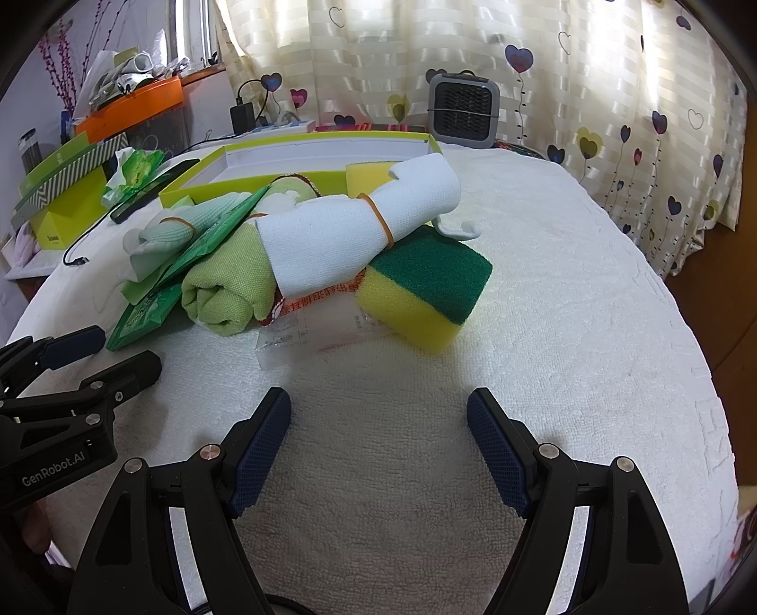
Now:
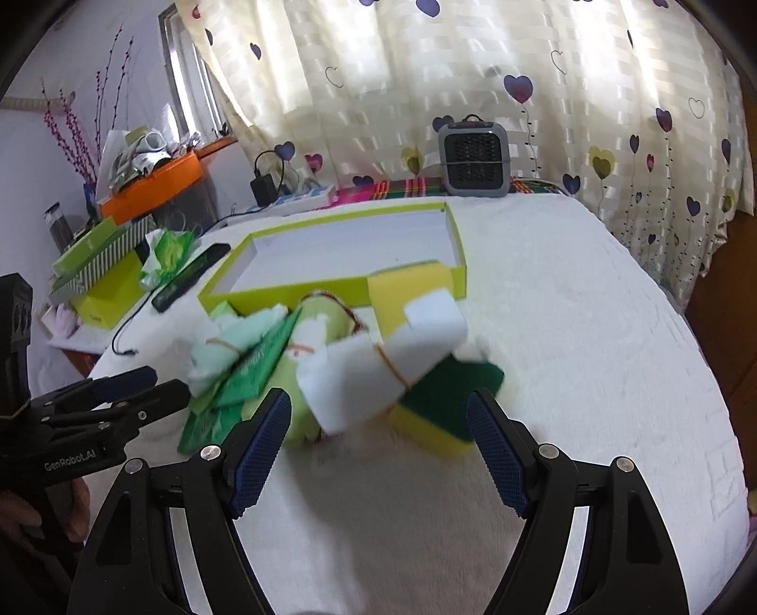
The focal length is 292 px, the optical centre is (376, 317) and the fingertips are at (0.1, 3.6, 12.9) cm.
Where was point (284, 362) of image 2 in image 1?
[243, 227]
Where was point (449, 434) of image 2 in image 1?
[432, 310]
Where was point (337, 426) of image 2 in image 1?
[300, 278]
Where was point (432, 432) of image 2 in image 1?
[412, 306]
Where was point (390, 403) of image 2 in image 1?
[366, 260]
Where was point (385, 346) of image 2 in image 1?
[369, 193]
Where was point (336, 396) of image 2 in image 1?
[305, 238]
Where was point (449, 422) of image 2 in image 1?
[432, 296]
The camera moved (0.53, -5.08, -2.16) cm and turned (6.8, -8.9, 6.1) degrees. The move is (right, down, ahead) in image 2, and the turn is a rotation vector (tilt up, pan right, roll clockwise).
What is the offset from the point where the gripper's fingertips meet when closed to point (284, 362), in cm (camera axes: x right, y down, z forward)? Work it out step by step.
Match in image 1: (243, 227)
Lens distortion: too large to triangulate
Depth ≈ 17.1 cm
Right of the camera ≈ -5.7 cm
Down from the camera ≈ 2.8 cm
Offset = (right, down, depth) - fingertips = (-5.7, 2.8, 17.1) - (0.1, 3.6, 12.9) = (-5.8, -0.8, 4.2) cm
If I closed now, would that point be between the fingertips? no
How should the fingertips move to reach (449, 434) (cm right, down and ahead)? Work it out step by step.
Match in image 1: (432, 310)
Lens distortion: too large to triangulate
Depth ≈ 13.4 cm
Right of the camera ≈ 3.6 cm
Down from the camera ≈ 5.9 cm
Offset = (right, down, depth) - fingertips = (3.6, 5.9, 13.4) - (0.1, 3.6, 12.9) = (3.5, 2.3, 0.5) cm
If I closed now, would that point be between the fingertips? no
